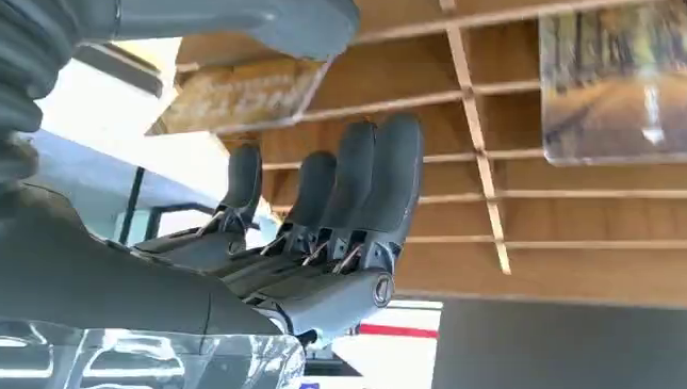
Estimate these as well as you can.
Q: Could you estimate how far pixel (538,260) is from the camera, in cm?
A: 20.6
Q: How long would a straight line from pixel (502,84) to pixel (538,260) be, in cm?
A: 10.3
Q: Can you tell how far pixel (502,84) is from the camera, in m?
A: 0.134
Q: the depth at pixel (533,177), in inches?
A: 6.5
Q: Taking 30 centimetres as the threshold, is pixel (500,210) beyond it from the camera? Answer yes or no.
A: no
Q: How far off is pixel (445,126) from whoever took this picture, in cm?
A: 16.7
